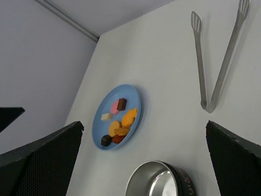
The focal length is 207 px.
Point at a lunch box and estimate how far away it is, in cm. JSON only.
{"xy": [185, 195], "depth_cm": 33.0}
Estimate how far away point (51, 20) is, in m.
0.894
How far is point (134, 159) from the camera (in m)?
0.492
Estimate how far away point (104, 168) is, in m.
0.554
